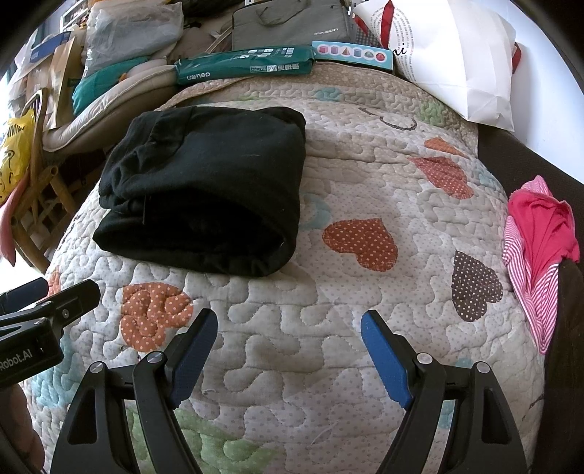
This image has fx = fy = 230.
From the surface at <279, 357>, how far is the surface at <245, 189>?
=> about 9.5 cm
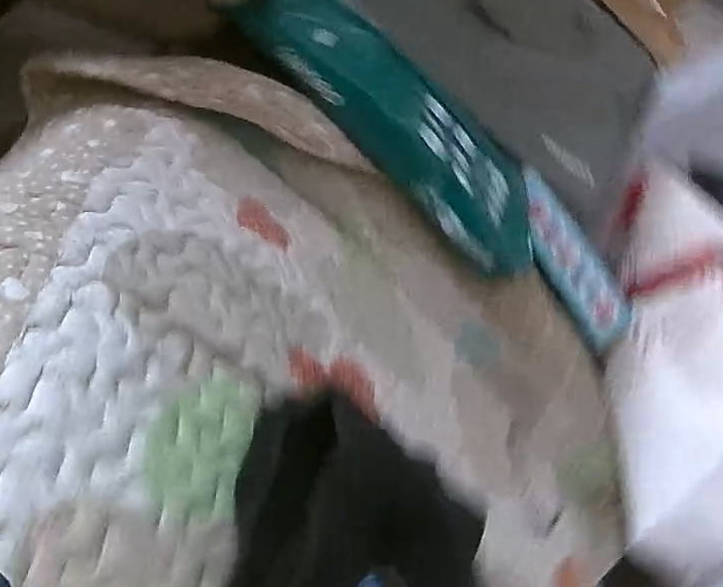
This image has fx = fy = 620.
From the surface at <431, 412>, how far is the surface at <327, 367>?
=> about 12.4 cm
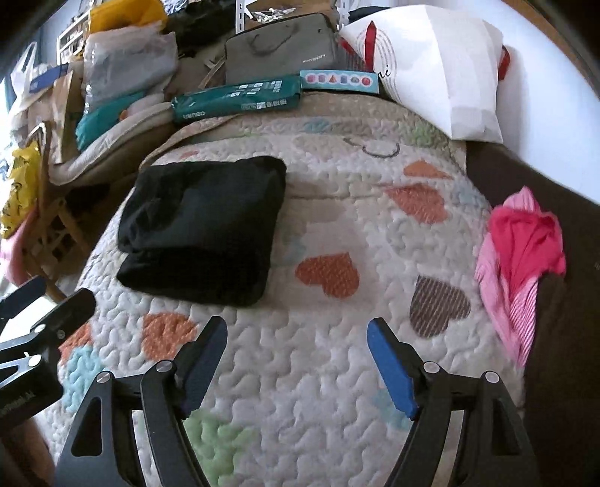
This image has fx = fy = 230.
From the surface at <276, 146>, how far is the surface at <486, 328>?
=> about 43.1 cm
